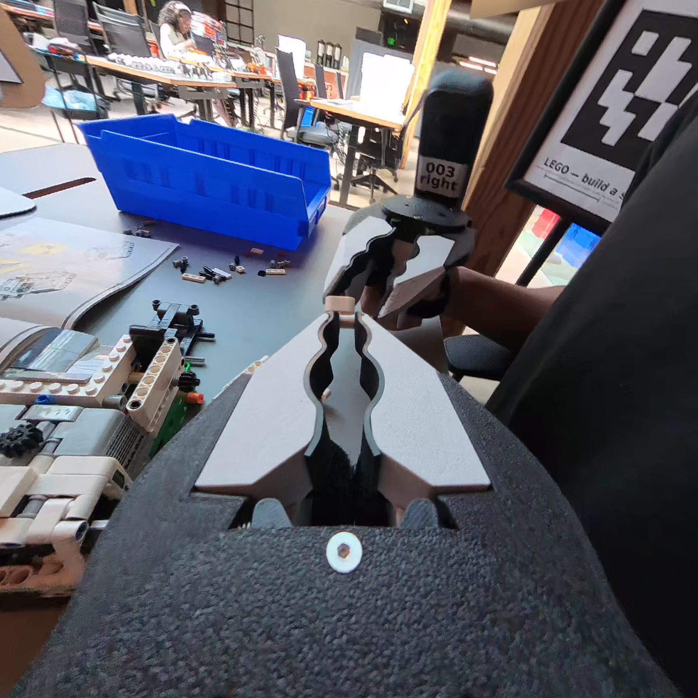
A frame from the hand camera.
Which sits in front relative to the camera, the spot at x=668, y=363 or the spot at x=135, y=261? The spot at x=668, y=363.
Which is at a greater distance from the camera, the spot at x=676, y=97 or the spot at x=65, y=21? The spot at x=65, y=21.
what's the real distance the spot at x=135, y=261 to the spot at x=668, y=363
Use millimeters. 480 mm.
